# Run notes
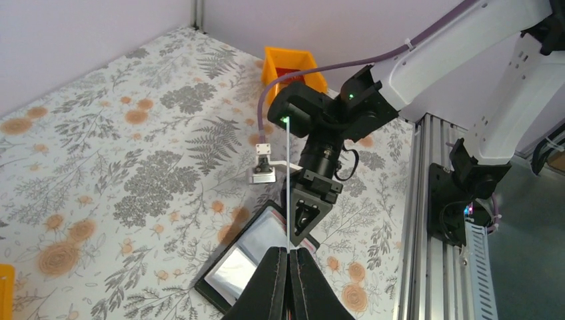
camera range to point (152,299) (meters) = 0.358
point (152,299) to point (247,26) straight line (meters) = 0.732
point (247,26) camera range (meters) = 0.828
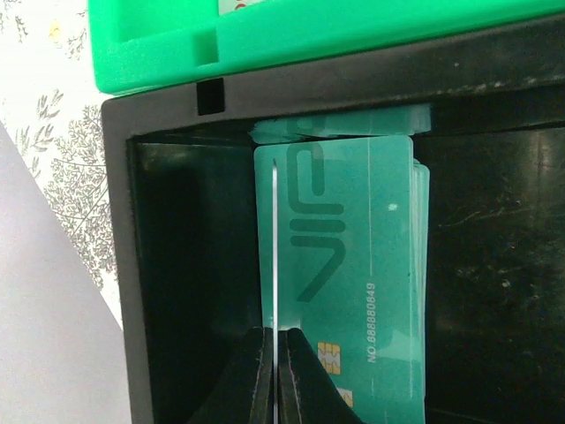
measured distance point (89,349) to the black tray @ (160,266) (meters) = 0.191
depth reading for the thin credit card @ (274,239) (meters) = 0.133
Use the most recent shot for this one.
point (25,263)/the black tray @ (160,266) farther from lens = point (25,263)
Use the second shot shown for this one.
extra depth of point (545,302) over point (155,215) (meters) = 0.023
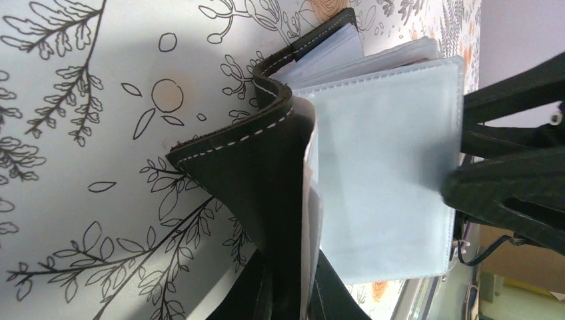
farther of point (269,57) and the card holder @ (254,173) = point (269,57)
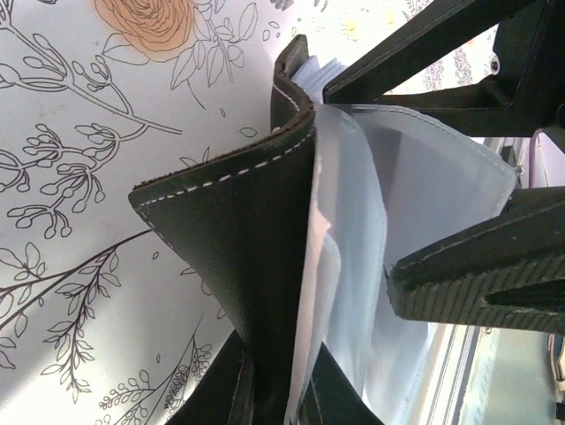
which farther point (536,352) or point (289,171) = point (536,352)
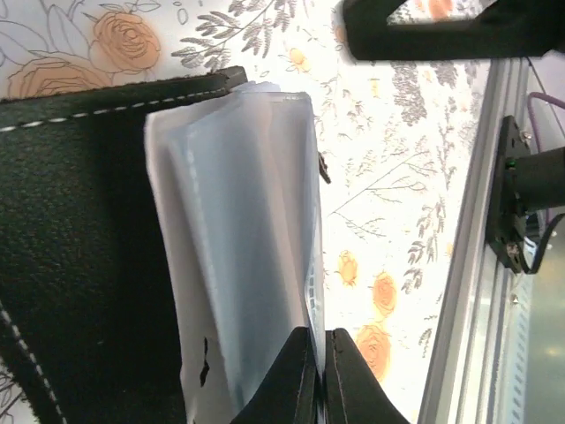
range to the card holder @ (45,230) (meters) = 0.136
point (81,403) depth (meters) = 0.136
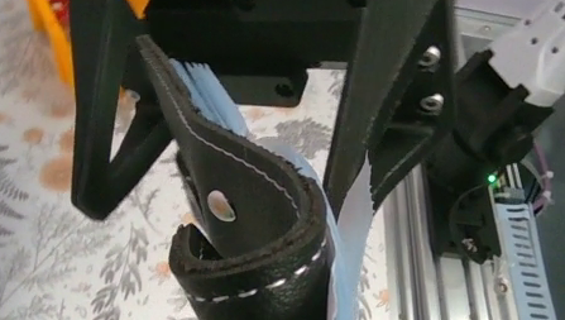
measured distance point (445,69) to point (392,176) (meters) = 0.036
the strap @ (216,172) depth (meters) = 0.094
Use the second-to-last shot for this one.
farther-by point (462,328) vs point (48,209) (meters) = 0.167
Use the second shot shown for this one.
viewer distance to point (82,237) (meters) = 0.229
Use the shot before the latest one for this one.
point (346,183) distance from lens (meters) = 0.245
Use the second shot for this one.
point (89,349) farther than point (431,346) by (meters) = 0.108
